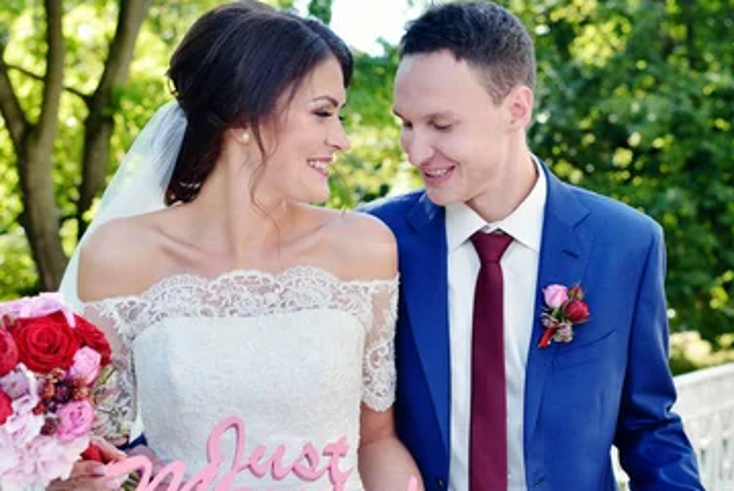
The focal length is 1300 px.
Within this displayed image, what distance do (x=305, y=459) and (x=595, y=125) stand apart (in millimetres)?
11630

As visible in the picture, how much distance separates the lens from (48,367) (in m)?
2.16

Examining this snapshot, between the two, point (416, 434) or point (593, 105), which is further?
point (593, 105)

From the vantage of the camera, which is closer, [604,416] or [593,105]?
[604,416]

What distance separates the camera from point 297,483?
9.00ft

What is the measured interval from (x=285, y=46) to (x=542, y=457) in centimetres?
103

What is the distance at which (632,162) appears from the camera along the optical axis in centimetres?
1387

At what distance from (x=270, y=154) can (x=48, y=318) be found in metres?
0.68

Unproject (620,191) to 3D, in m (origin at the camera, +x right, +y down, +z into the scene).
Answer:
(2.63, -0.56, 13.42)

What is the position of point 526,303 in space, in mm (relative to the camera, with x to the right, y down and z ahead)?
(356, 130, 2888)

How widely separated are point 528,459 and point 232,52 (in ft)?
3.50

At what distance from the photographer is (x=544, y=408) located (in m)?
2.76

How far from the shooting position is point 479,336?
2.80m

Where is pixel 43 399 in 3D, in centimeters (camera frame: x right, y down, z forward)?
(-53, 26, 215)

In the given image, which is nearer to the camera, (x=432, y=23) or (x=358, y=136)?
(x=432, y=23)

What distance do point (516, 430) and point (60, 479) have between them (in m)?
1.01

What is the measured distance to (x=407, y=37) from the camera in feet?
9.49

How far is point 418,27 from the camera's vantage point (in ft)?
9.50

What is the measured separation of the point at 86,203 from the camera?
9.63m

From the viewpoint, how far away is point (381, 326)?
292 centimetres

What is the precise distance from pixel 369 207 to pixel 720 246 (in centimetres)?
1114
